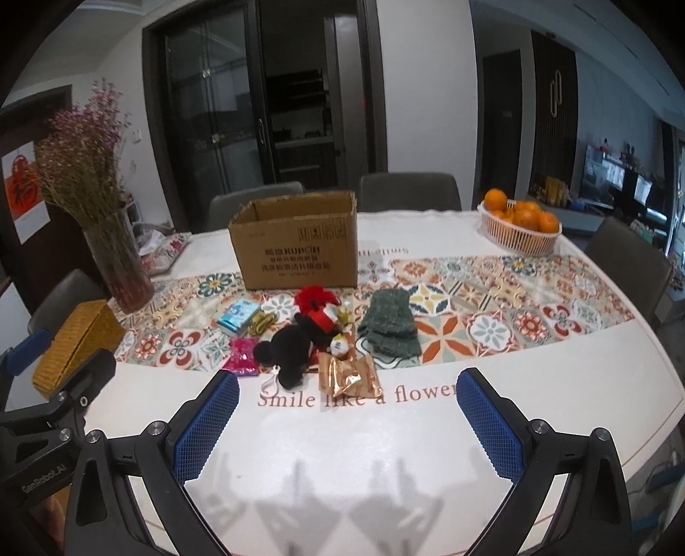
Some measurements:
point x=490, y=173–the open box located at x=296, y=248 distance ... 358.6 cm.
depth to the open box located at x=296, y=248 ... 46.2 cm.
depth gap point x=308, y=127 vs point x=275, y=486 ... 292.6 cm.
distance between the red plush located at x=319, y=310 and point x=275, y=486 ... 24.4 cm.
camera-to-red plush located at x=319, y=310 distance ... 37.3 cm.
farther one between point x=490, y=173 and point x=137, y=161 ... Point x=490, y=173.
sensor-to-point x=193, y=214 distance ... 173.8 cm.
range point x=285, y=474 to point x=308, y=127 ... 390.9 cm.
